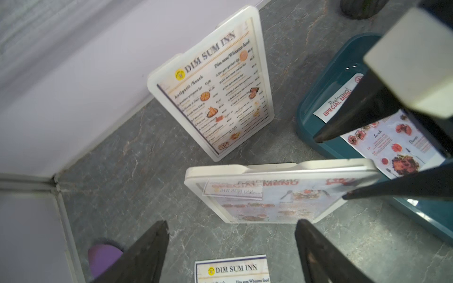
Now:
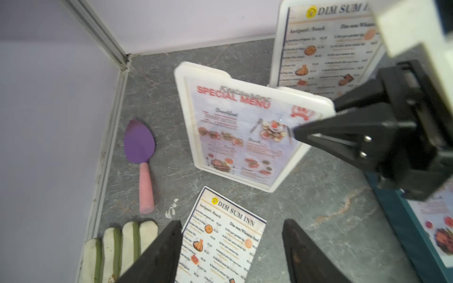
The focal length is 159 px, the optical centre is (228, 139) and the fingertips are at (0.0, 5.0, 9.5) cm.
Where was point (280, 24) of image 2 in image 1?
[160, 99]
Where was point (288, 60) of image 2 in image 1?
[193, 114]
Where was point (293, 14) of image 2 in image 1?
[165, 86]
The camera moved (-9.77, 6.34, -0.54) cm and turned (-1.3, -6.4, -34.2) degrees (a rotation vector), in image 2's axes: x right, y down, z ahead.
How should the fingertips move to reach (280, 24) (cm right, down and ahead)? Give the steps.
In image 1: (160, 99)
Lens distortion: small
With the camera's turn undone = (160, 99) rotated by (1.3, 6.4, 34.2) degrees = (213, 71)
Shift in x = 213 - 280 = -67 px
Pixels from centre = 213 - 228 = -15 px
Depth = (focal length · move right - pixels from centre · move ahead) / shift = (159 · (-9.77) - (-15) · (-0.54)) / (-67) = (-1553.43 - 8.1) / (-67) = -1561.53 / (-67) = 23.3 cm
Right of the camera ≈ 7.6 cm
Down from the camera ≈ -15.8 cm
From the fingertips = (right, down, depth) - fingertips = (7.6, -15.8, 23.3) - (0.0, 5.0, 9.5) = (7.6, -20.8, 13.8) cm
Between the fingers? no
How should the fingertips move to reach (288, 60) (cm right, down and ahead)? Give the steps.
In image 1: (193, 114)
Lens distortion: small
With the camera's turn undone = (193, 114) rotated by (1.3, 6.4, 34.2) degrees = (231, 101)
Shift in x = 231 - 288 = -57 px
Pixels from centre = 231 - 228 = 3 px
Depth = (focal length · move right - pixels from centre · move ahead) / shift = (159 · (-9.77) - 3 · (-0.54)) / (-57) = (-1553.43 - (-1.62)) / (-57) = -1551.81 / (-57) = 27.2 cm
Right of the camera ≈ 10.3 cm
Down from the camera ≈ -12.6 cm
From the fingertips = (right, down, depth) - fingertips = (10.3, -12.6, 27.2) - (0.0, 5.0, 9.5) = (10.3, -17.6, 17.7) cm
Between the fingers? no
